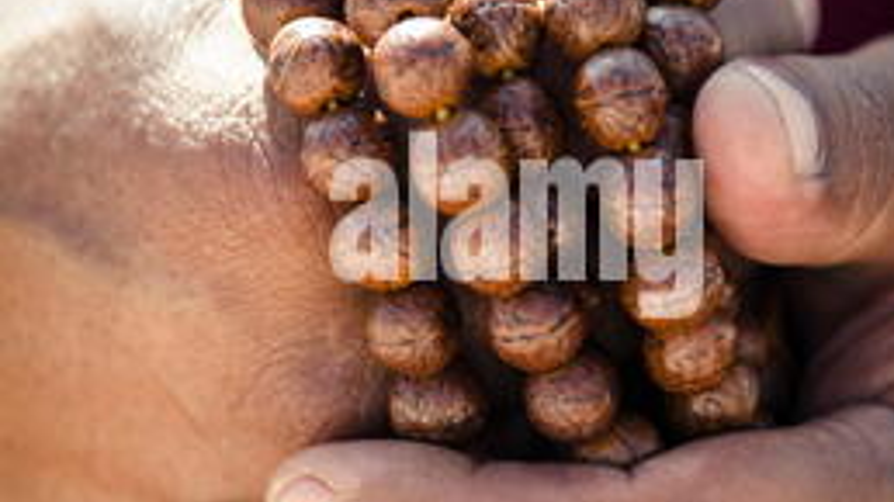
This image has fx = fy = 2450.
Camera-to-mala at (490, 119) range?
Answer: ~28.0cm
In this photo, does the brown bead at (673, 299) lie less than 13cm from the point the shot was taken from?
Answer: No
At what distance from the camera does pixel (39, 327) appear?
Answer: ~30.9cm
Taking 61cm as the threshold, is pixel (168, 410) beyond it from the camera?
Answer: No
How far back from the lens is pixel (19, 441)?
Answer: ~32.1cm
